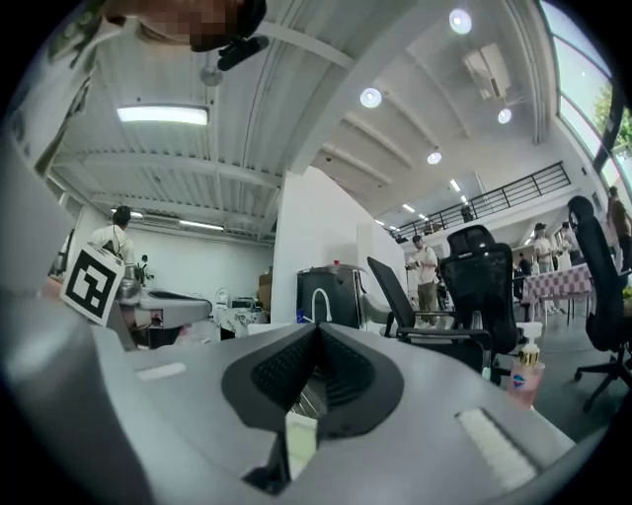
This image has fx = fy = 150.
How much is the distance from the surface at [285, 224] to the surface at [258, 117]?
1: 4.1 m
2: 7.4 m
3: 2.3 m
4: 1.3 m
Answer: 4
Distance of the surface at [235, 133] relative to the surface at [328, 218]?
1: 2.1 m
2: 3.8 m
Answer: 1
For the log: distance between the surface at [390, 207] and the surface at [294, 229]?
1: 3.9 m
2: 5.9 m
Answer: 2
please estimate depth for the surface at [252, 210]
1: 3.3 m
2: 1.5 m
Answer: 1
camera to the surface at [390, 207] distance pls
1: 2.9 m
2: 4.3 m
3: 2.0 m
4: 6.2 m
Answer: 4
Please determine whether the surface at [328, 218] is closer to the camera than the surface at [235, 133].
1: No
2: Yes
Answer: 1
Need depth of the surface at [258, 117] from the camera.
1: 2.5 m
2: 1.3 m
3: 1.8 m
4: 0.9 m
Answer: 2
